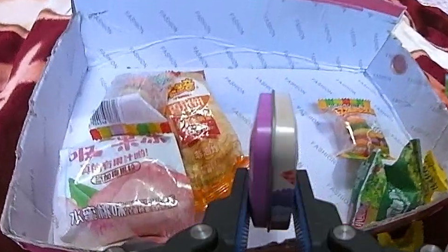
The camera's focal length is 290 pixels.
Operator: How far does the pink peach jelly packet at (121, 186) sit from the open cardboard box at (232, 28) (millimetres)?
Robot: 148 mm.
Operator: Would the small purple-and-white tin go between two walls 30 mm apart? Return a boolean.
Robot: True
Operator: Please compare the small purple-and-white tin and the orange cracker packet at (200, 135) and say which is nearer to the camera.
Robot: The small purple-and-white tin.
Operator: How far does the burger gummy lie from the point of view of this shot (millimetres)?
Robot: 199 mm.
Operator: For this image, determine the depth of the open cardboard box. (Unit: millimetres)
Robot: 220 mm.
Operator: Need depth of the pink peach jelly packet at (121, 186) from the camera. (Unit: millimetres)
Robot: 119 mm.
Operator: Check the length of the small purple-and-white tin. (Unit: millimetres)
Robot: 53 mm.
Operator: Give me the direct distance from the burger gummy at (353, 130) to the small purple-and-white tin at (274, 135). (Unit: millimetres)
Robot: 123 mm.
